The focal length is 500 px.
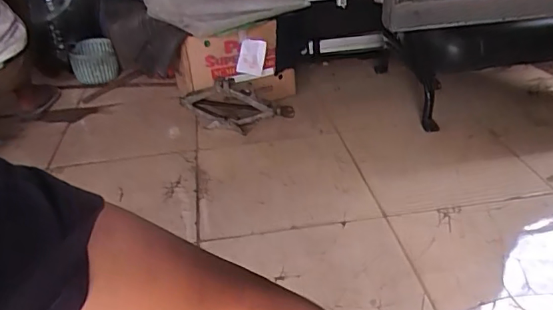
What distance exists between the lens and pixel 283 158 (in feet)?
4.065

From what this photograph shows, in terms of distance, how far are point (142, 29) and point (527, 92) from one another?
3.550 ft

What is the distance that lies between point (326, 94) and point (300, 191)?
0.513m

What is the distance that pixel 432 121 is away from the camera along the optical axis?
1315mm

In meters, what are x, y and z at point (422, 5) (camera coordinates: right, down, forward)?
(0.150, -0.154, 0.515)

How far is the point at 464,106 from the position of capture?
4.449 ft

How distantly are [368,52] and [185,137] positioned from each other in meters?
0.667

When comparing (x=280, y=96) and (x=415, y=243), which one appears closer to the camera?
(x=415, y=243)

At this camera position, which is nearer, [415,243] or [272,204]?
[415,243]

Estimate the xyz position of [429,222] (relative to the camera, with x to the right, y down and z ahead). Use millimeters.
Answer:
(309, 137, 1011)

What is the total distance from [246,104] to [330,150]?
247mm

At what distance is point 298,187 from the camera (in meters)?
1.144

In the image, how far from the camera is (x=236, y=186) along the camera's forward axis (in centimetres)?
118.5

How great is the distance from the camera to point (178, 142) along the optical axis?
1368mm

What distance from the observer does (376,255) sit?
948mm

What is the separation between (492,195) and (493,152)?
6.58 inches

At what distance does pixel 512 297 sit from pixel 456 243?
149mm

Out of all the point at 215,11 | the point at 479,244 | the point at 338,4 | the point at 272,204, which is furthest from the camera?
the point at 338,4

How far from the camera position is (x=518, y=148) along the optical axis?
1192 mm

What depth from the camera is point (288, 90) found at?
4.776 ft

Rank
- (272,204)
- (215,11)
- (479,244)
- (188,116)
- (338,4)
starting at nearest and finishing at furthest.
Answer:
1. (479,244)
2. (272,204)
3. (215,11)
4. (188,116)
5. (338,4)

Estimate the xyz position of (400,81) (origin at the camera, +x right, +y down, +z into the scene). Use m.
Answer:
(0.372, -0.220, 1.497)

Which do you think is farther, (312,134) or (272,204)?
(312,134)
